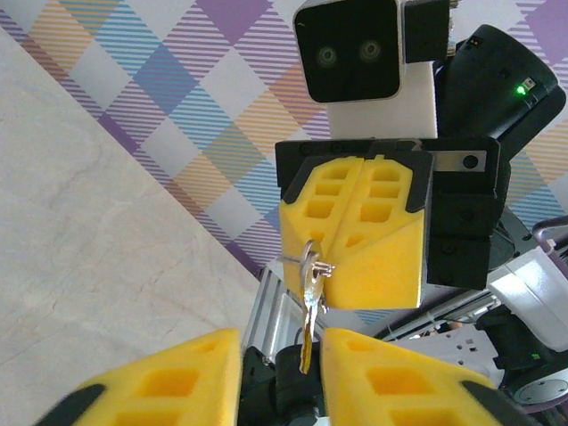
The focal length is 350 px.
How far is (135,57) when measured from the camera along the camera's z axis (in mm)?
607

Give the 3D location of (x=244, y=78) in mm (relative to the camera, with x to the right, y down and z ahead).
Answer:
(-68, -231, 601)

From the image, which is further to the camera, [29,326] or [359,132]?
[29,326]

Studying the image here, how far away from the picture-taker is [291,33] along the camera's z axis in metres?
0.56

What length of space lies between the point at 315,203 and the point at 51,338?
358mm

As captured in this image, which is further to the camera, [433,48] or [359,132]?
[359,132]

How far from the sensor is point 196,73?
606 millimetres

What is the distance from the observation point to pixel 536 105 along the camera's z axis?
198mm

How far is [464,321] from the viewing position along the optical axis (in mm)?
703

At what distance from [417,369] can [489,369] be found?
0.40 m

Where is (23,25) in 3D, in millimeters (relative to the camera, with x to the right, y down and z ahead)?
(-458, -330, 604)

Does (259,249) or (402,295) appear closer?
(402,295)

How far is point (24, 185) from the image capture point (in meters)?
0.42

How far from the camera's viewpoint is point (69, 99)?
1.878ft

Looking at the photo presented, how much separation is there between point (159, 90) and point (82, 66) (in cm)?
14.7

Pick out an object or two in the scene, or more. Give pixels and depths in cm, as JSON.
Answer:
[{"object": "key", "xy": [308, 298], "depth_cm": 10.0}]

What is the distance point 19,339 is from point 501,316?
507 millimetres

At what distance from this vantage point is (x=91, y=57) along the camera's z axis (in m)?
0.61
